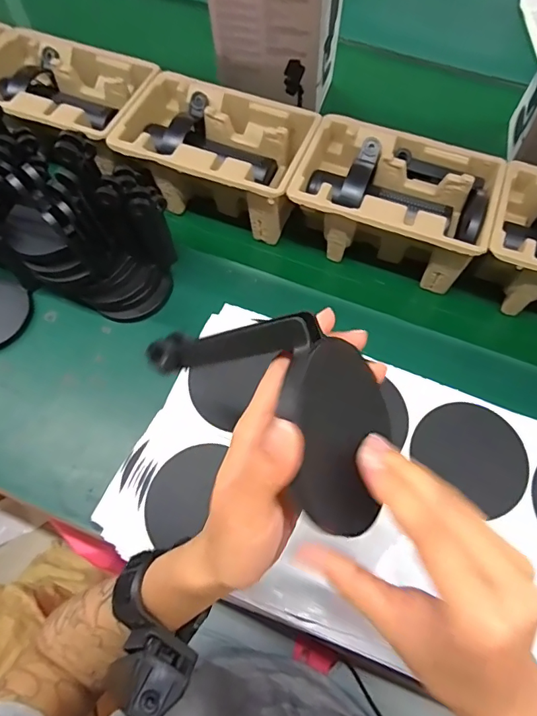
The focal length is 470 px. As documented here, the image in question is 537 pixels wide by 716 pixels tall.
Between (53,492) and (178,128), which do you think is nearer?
(53,492)

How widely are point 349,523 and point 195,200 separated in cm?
51.7

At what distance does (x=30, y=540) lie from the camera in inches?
45.35

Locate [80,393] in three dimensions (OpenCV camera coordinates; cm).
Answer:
(-21.5, 4.0, 54.2)

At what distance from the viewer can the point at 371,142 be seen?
0.55 m

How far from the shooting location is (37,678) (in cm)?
32.8

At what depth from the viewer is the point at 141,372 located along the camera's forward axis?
548 mm

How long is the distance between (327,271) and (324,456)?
0.44 meters

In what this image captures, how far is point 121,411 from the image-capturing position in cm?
53.3

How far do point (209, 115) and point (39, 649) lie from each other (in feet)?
1.87

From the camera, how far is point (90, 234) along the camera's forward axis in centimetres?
48.5

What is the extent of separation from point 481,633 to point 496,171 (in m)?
0.51

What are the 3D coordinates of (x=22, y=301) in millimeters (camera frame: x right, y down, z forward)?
(-298, -69, 575)

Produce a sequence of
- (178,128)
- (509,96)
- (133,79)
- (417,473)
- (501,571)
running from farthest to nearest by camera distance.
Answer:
(509,96) → (133,79) → (178,128) → (417,473) → (501,571)

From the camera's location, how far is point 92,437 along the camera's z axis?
520mm

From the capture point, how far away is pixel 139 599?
29.2cm

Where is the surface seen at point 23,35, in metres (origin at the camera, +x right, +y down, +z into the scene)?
(-0.331, -0.436, 0.633)

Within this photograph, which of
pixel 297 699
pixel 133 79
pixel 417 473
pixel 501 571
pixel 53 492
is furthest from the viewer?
pixel 133 79

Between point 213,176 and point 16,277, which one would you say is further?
point 16,277

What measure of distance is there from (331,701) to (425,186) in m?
0.56

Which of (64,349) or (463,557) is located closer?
(463,557)

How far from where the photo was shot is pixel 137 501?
0.38 meters

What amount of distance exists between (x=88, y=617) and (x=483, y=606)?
265 millimetres
